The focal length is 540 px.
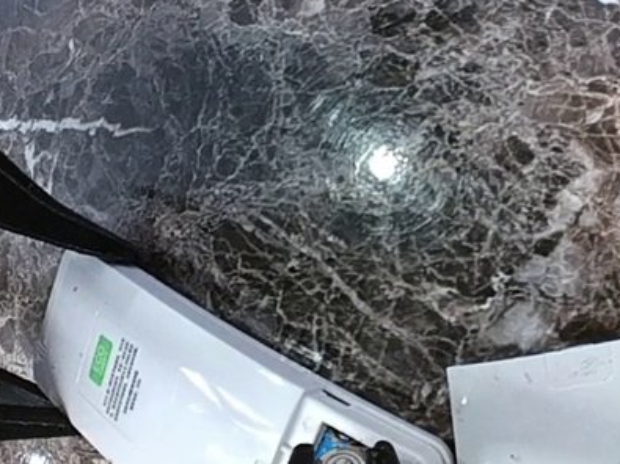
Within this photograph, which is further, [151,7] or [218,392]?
[151,7]

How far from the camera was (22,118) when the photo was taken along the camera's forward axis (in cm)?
24.0

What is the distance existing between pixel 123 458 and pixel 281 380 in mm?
60

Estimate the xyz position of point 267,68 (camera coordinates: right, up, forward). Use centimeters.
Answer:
(-1.3, 5.0, 15.8)

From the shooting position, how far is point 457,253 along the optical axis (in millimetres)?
119

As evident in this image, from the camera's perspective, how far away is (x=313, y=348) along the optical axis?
13.4cm

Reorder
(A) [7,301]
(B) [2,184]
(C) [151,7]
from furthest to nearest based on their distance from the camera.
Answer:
(A) [7,301]
(C) [151,7]
(B) [2,184]

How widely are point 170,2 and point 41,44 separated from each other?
102 mm

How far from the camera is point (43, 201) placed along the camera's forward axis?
5.50 inches

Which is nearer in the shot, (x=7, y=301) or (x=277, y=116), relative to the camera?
(x=277, y=116)

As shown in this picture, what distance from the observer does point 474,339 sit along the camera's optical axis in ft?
0.373

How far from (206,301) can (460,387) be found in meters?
0.080

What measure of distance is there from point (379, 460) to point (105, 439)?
9.6 centimetres

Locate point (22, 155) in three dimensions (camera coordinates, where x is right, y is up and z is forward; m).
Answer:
(-0.138, 0.034, 0.232)

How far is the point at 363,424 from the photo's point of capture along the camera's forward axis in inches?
4.39

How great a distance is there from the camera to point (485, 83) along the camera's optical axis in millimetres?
121

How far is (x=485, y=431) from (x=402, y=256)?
4.6cm

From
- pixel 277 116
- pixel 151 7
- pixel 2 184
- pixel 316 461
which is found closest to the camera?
pixel 316 461

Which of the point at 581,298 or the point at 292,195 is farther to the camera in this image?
the point at 292,195

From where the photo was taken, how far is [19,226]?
13.5 centimetres

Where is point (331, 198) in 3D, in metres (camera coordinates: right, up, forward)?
(0.006, 0.009, 0.139)

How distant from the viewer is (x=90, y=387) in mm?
151
